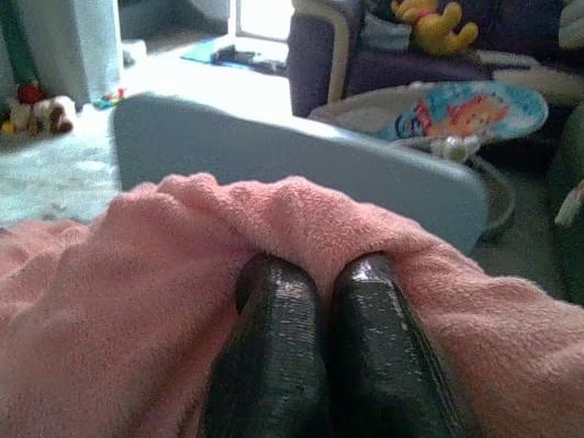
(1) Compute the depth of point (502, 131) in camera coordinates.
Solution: About 119.0 centimetres
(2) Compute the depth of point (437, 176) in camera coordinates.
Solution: About 36.0 centimetres
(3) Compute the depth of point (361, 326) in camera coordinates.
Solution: About 6.7 centimetres
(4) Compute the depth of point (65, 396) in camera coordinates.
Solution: About 7.6 centimetres
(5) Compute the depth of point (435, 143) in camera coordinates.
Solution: About 114.5 centimetres
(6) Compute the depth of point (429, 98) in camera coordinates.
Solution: About 140.9 centimetres
